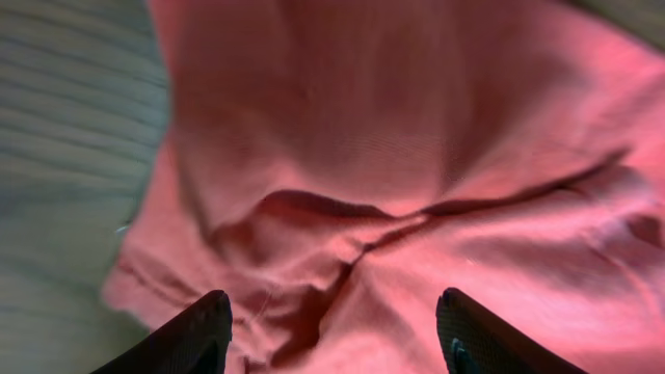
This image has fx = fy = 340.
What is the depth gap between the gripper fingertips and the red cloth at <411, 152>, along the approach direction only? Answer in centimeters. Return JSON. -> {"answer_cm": 3.8}
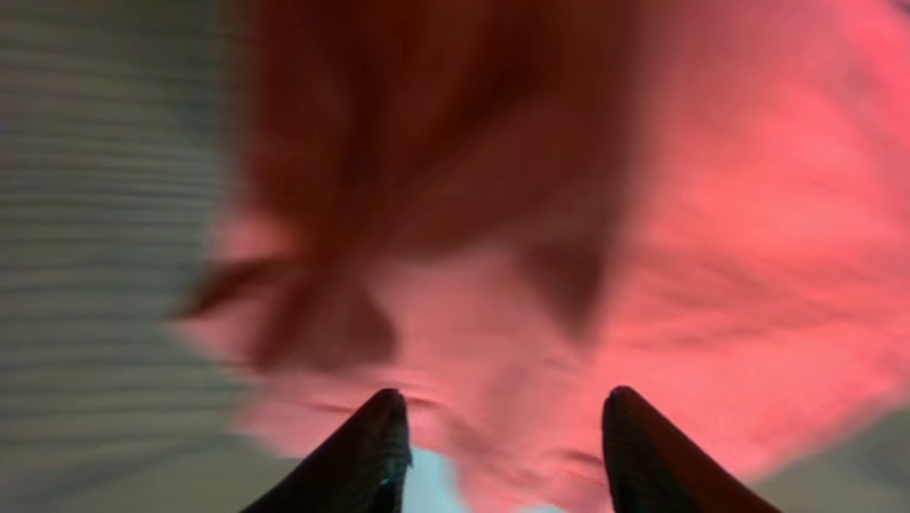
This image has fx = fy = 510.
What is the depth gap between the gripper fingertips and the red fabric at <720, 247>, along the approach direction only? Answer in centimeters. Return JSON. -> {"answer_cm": 5.4}
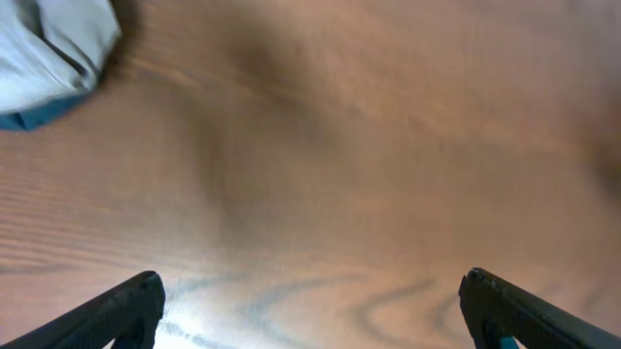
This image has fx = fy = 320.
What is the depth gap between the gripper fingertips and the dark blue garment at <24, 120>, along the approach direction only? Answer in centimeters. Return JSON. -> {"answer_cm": 16.2}
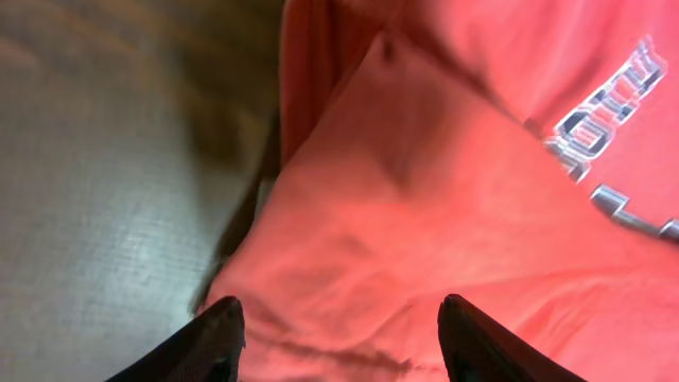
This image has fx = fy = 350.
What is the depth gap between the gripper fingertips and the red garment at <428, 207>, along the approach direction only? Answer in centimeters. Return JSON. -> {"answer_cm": 7.1}
